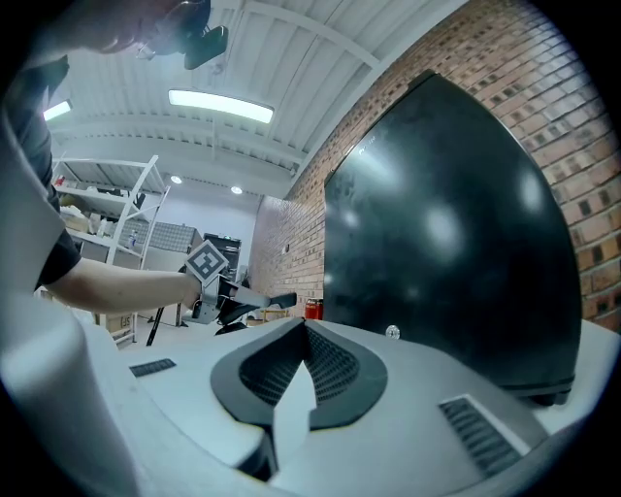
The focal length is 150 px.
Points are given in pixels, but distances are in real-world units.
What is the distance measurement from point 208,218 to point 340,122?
15.934 ft

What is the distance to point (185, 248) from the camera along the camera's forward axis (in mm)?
2121

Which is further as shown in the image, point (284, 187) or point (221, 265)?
point (284, 187)

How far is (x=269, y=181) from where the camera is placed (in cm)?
219.4

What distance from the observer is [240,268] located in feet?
16.633

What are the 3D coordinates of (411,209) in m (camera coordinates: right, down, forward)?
(0.138, -0.050, 0.169)

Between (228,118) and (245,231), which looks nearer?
(228,118)

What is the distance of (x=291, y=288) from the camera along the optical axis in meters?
1.503

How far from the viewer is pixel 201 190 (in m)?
4.220

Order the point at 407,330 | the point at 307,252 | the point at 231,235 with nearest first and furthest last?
the point at 407,330 → the point at 307,252 → the point at 231,235

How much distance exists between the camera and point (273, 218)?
3.011m

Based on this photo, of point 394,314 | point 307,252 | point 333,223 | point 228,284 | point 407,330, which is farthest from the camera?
point 307,252

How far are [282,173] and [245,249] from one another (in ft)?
11.328

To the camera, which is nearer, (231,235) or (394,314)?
(394,314)

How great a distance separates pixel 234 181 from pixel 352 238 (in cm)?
256.0

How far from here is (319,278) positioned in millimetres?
1075

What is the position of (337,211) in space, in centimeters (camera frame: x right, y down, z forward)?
(7.1, -8.7, 34.9)

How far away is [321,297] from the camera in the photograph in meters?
1.008

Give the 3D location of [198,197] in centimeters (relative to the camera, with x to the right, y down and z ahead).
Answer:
(-370.8, -166.4, 417.5)

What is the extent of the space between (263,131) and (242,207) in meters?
3.638

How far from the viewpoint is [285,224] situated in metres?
2.096

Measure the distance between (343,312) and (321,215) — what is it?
103.1 cm

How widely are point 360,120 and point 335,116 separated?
0.590m
